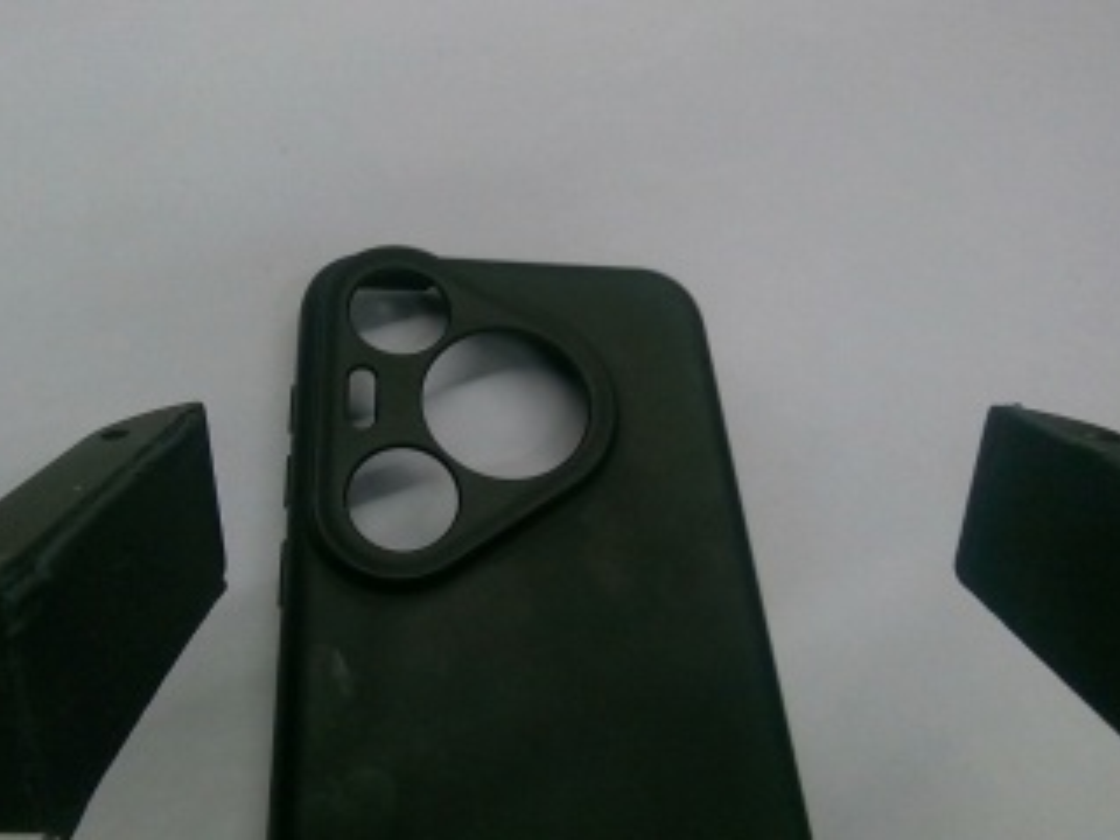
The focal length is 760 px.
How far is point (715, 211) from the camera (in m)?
0.178
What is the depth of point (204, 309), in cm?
14.6
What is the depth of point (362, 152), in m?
0.170
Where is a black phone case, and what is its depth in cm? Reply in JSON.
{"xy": [530, 691], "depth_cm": 11.1}
